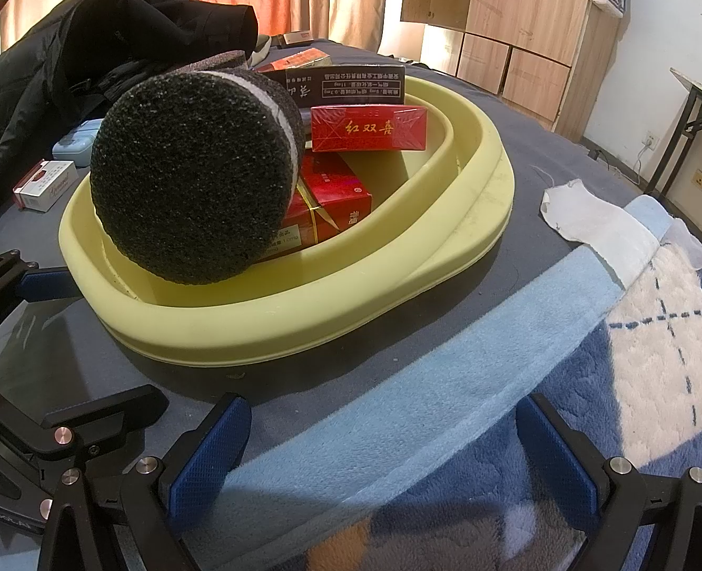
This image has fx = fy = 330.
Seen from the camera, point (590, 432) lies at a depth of 9 centimeters.
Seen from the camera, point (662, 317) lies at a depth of 12 centimeters.
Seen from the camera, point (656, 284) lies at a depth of 13 centimeters.
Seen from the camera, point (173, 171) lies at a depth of 8 centimeters.
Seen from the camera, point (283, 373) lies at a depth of 11 centimeters.
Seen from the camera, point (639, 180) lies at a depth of 129 centimeters.
